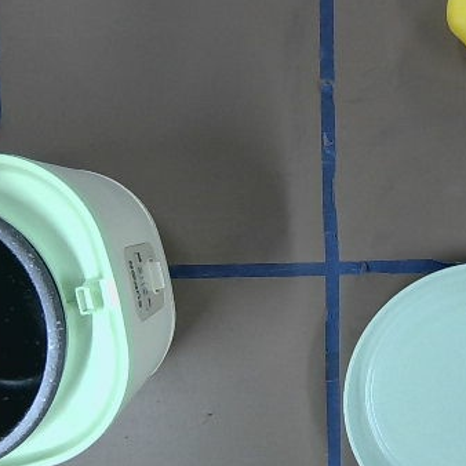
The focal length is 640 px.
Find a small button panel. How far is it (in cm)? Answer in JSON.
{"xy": [142, 284], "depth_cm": 37.0}
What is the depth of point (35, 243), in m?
0.312
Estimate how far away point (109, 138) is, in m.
0.468
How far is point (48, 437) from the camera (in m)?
0.333
